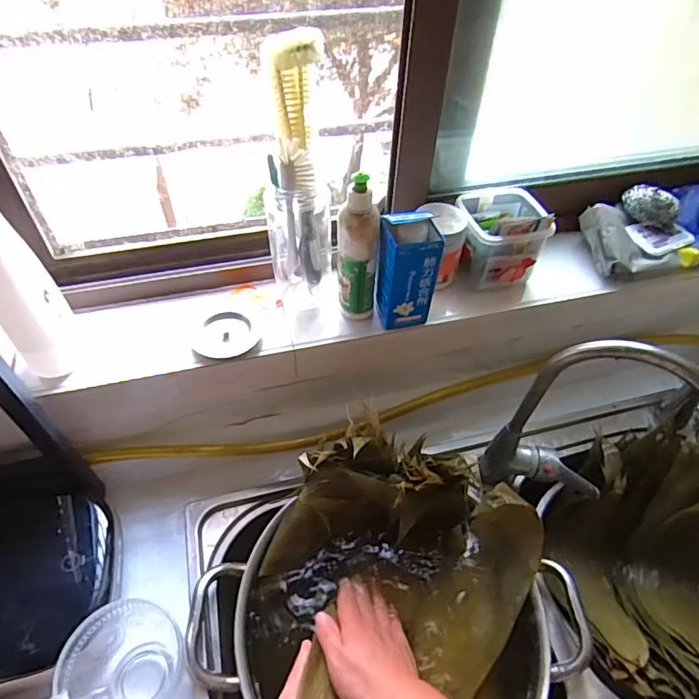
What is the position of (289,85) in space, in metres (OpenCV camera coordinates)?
(-0.057, -0.251, 0.472)

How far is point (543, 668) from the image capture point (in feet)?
1.58

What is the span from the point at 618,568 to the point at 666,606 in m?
0.09

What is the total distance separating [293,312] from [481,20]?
38.4 cm

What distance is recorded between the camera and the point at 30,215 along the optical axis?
1.875 feet

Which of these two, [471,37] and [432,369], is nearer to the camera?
[471,37]

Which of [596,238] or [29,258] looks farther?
[596,238]

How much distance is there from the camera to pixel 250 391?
655 millimetres

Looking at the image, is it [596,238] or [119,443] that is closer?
[119,443]

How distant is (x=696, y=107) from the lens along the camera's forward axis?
2.394 ft

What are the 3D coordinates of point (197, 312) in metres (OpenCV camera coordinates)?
(-0.184, -0.044, 0.600)

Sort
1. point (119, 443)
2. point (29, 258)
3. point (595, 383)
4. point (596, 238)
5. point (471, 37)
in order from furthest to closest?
1. point (595, 383)
2. point (596, 238)
3. point (119, 443)
4. point (471, 37)
5. point (29, 258)

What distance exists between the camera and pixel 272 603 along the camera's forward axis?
53.0 cm

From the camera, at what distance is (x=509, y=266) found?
2.054ft

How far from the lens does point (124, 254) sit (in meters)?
0.64

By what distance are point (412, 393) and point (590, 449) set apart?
10.29 inches

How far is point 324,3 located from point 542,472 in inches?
23.04

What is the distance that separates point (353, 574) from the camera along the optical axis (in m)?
0.56

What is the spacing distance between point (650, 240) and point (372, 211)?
0.42 m

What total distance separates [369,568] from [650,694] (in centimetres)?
32.9

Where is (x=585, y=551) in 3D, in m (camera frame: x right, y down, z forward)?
(0.338, 0.289, 0.712)

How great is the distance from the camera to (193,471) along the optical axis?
26.66 inches

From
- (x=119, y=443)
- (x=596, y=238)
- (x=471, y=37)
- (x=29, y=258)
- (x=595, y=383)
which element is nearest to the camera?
(x=29, y=258)
